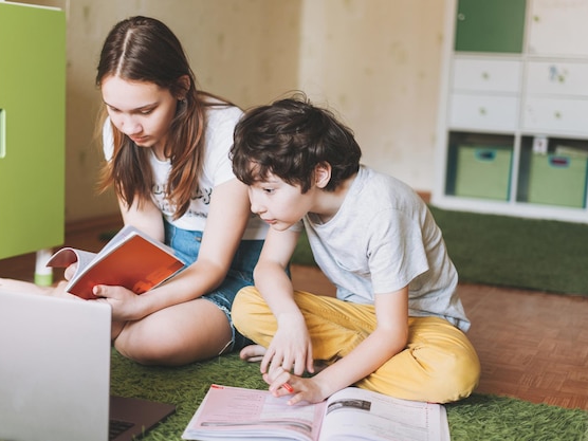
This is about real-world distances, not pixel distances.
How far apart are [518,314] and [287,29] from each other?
272 cm

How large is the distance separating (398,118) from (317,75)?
538 millimetres

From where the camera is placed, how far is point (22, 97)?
214 cm

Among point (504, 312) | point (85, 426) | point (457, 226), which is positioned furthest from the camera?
point (457, 226)

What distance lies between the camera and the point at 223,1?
382 cm

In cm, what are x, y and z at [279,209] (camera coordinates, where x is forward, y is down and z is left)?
(139, -2, 2)

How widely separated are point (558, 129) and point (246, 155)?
2.85m

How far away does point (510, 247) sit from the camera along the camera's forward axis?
123 inches

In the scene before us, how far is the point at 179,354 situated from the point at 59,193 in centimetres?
86

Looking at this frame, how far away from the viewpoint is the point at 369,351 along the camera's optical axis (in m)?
1.43

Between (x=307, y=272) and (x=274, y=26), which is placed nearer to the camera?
(x=307, y=272)

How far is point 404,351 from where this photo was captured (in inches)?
58.6

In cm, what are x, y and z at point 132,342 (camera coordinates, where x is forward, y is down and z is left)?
(163, 24, 31)

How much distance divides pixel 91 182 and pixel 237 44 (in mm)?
1248

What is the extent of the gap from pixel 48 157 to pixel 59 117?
11 centimetres

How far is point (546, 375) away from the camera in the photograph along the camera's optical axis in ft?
5.79

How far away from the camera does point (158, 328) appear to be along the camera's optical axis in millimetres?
1595

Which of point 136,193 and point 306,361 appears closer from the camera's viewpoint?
point 306,361

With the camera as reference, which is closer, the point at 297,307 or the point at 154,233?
the point at 297,307

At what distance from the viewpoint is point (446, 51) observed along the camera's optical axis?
158 inches

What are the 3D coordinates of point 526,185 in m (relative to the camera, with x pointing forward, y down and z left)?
(4.05, -0.17, -1.13)

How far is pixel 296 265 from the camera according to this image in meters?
2.74

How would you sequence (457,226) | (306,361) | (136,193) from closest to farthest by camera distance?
1. (306,361)
2. (136,193)
3. (457,226)
